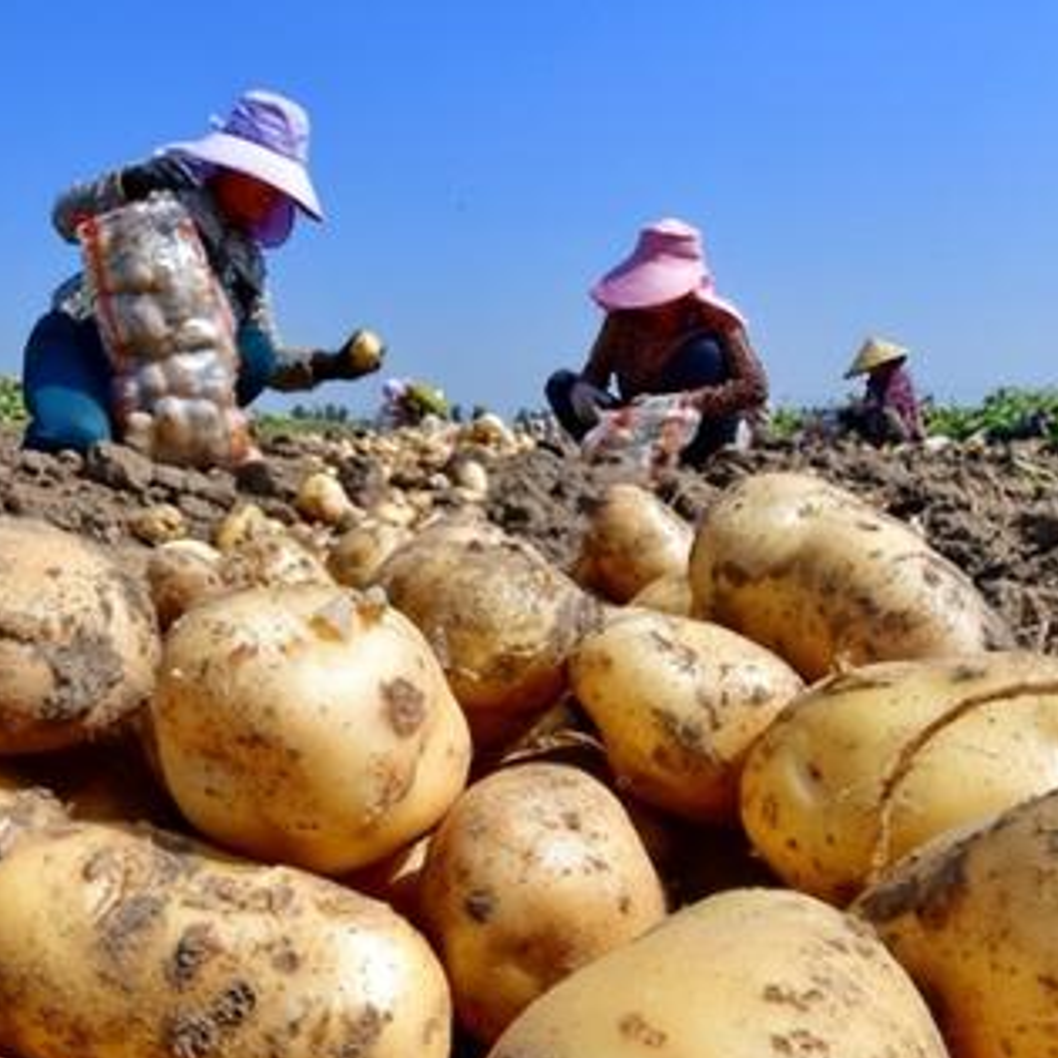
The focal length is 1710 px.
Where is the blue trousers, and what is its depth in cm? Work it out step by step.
Location: (89, 381)
Edges: (21, 391), (273, 361)
Apparent size = sqrt((273 - 21)**2 + (391 - 361)**2) = 254 px
True size ~ 60.2 cm
Distance from the camera = focal length * true size / apparent size = 1710 * 60.2 / 254 = 405.3 cm
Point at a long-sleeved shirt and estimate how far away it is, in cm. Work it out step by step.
Location: (213, 236)
Edges: (82, 183), (317, 381)
Apparent size = sqrt((317 - 82)**2 + (381 - 183)**2) = 307 px
True size ~ 76.0 cm
Distance from the camera = focal length * true size / apparent size = 1710 * 76.0 / 307 = 423.3 cm
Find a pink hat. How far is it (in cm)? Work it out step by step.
Location: (263, 146)
Edges: (216, 125), (317, 193)
Apparent size = sqrt((317 - 216)**2 + (193 - 125)**2) = 122 px
True size ~ 30.1 cm
Distance from the camera = focal length * true size / apparent size = 1710 * 30.1 / 122 = 421.9 cm
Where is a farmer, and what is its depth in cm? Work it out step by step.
Location: (236, 246)
Edges: (28, 445), (310, 129)
Apparent size = sqrt((310 - 28)**2 + (445 - 129)**2) = 424 px
True size ~ 103.3 cm
Distance from the camera = focal length * true size / apparent size = 1710 * 103.3 / 424 = 416.6 cm
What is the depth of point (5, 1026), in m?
1.659
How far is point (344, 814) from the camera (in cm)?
172.5
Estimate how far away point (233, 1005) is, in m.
1.624
